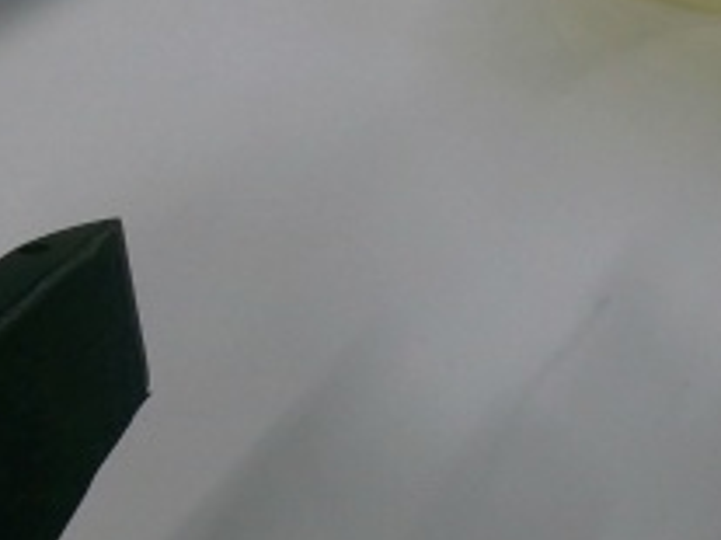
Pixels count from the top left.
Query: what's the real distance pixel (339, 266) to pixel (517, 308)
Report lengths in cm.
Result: 3.5 cm
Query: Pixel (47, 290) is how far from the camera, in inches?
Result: 3.1 in
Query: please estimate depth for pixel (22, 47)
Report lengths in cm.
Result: 18.3 cm
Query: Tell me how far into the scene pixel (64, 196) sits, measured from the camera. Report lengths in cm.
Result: 16.0 cm
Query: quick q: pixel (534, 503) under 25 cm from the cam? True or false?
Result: true
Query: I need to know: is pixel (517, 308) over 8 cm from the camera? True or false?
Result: true
